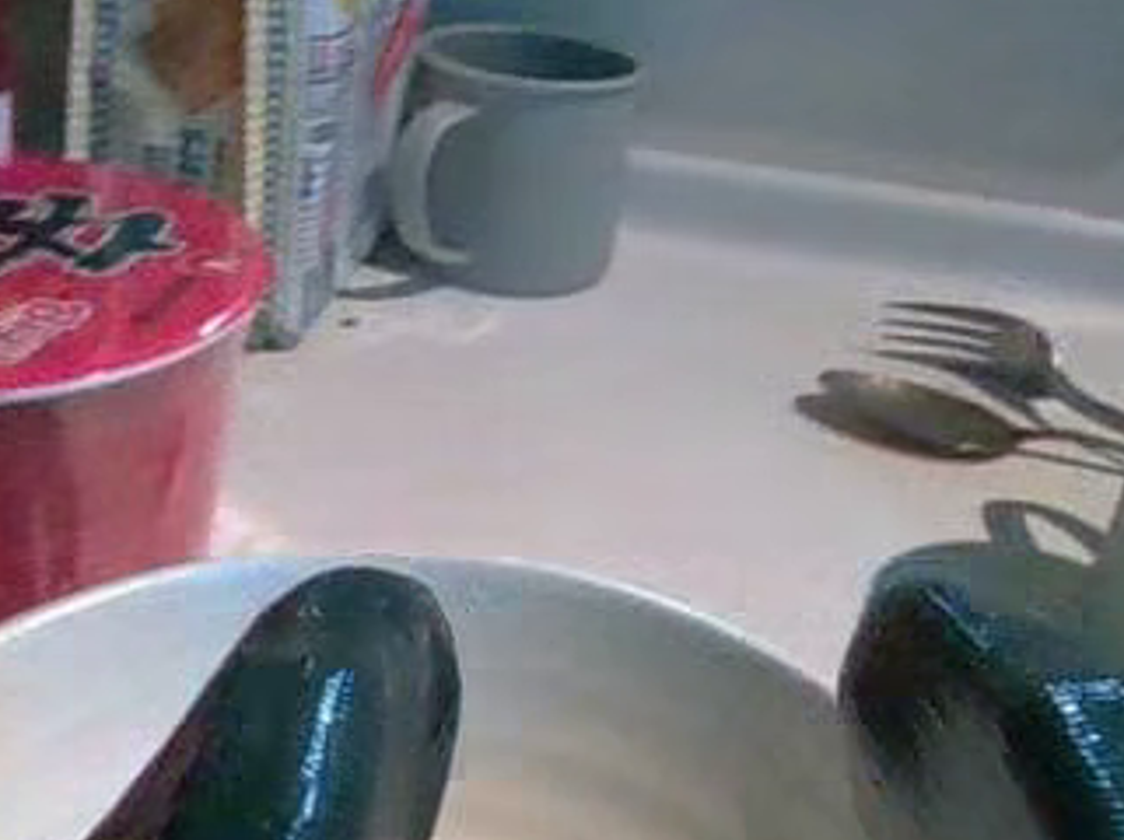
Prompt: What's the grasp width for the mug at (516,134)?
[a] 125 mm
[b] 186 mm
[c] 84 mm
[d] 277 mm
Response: [c]

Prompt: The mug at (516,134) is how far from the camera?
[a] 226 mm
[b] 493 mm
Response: [b]

